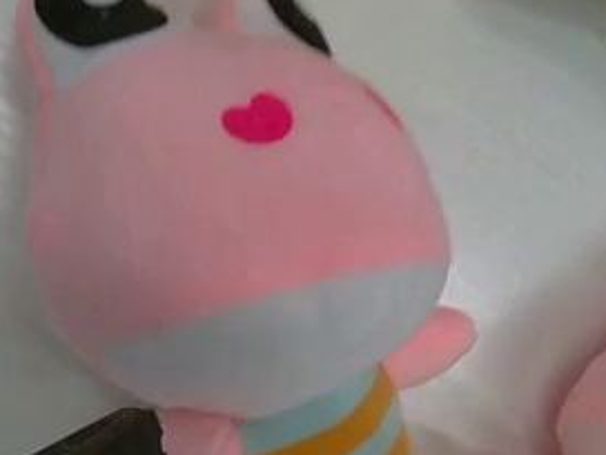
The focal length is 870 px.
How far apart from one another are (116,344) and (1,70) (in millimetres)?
98

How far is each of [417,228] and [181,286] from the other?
59 mm

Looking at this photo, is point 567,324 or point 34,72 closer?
point 34,72

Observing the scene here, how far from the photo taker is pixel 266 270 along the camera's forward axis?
7.37 inches

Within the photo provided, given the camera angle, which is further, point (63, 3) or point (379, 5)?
point (379, 5)

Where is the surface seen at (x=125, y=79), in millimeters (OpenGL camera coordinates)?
(-37, 31, -199)

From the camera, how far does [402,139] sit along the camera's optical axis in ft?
0.71

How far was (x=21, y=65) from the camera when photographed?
25.5cm

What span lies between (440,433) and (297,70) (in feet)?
0.50

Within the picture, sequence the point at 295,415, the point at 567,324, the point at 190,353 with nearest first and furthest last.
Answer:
the point at 190,353
the point at 295,415
the point at 567,324

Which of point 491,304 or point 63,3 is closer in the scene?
point 63,3

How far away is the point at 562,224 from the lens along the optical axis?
317 mm

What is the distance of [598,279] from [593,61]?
81 mm

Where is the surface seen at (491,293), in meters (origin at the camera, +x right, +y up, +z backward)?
(0.067, -0.023, -0.307)

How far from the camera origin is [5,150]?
254mm

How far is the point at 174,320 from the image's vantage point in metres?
0.19

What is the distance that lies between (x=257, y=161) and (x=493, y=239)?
14.0cm

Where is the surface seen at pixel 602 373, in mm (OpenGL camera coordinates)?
(104, -50, -289)

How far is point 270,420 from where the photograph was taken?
208 mm

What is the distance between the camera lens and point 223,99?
7.73 inches

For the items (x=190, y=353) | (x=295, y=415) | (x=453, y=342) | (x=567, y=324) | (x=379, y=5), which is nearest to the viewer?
(x=190, y=353)

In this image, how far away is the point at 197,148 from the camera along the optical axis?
0.19m
